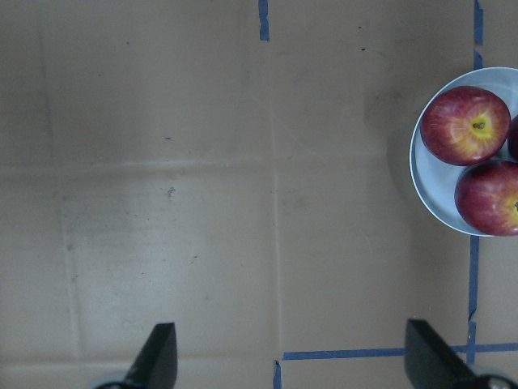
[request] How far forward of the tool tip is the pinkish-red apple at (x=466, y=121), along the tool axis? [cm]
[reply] Approx. 20.6 centimetres.
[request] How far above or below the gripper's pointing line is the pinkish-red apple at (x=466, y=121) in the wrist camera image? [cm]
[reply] A correction of 10.7 centimetres up.
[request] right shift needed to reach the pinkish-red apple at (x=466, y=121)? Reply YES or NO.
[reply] YES
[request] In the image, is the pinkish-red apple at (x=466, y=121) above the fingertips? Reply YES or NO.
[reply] YES.
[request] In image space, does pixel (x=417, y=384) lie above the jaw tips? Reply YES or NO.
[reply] NO.
